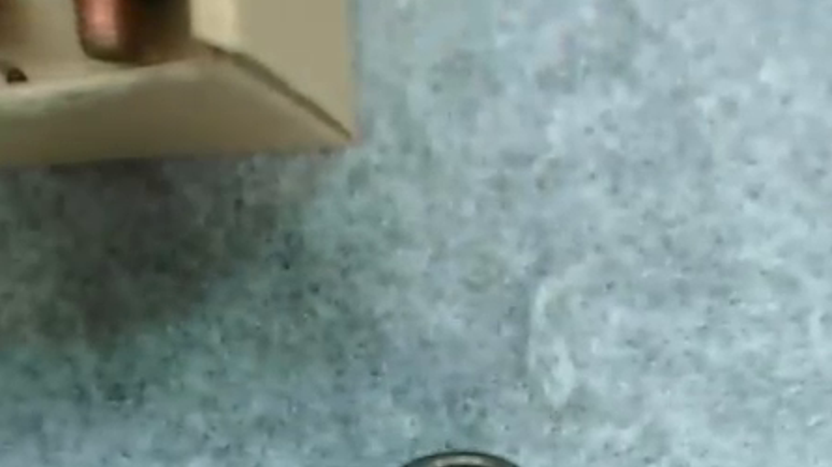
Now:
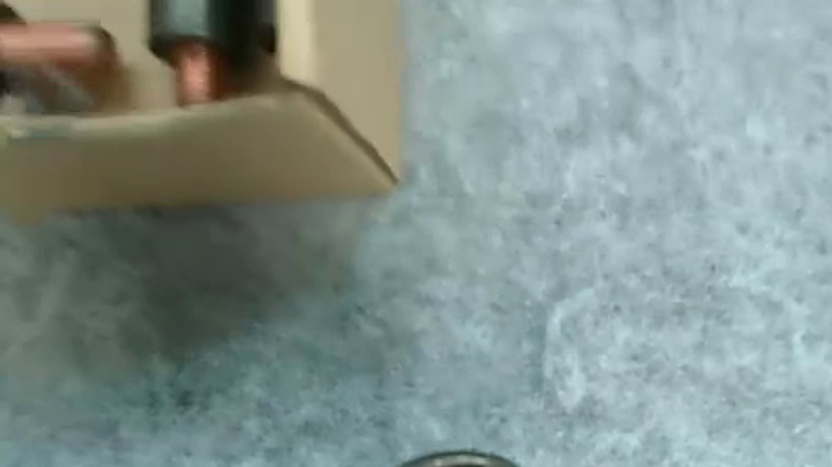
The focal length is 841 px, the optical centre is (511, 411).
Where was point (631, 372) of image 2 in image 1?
[626, 359]
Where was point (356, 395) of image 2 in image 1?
[313, 386]
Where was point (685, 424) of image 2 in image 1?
[686, 417]
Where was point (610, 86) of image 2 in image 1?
[601, 20]
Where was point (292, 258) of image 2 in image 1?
[232, 228]
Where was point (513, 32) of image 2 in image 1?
out of view
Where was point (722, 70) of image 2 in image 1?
[734, 0]
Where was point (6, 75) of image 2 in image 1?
out of view
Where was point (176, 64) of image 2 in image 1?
out of view
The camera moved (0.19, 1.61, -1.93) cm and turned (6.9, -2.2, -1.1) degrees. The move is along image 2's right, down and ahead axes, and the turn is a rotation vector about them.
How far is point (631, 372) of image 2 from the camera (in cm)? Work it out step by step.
Same point in image 1: (626, 359)
Lens distortion: small
With the camera's turn undone = (626, 359) rotated by (-6.9, 2.2, 1.1) degrees = (659, 463)
Shift in y = 463 − 372 = 91 px
Pixels from centre = 463 − 411 = 52 px
Depth = (focal length × move down − pixels from centre × move ahead) ÷ shift = (841 × 1.61 − 52 × (-1.93)) ÷ 91 = (1354.01 − (-100.36)) ÷ 91 = 1454.37 ÷ 91 = 16.0 cm
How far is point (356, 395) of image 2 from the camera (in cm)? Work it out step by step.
Same point in image 1: (313, 386)
Lens distortion: small
With the camera's turn undone = (313, 386) rotated by (-6.9, 2.2, 1.1) degrees = (346, 484)
Shift in y = 484 − 395 = 89 px
Pixels from centre = 484 − 411 = 73 px
Depth = (focal length × move down − pixels from centre × move ahead) ÷ shift = (841 × 1.61 − 73 × (-1.93)) ÷ 89 = (1354.01 − (-140.89)) ÷ 89 = 1494.9 ÷ 89 = 16.8 cm
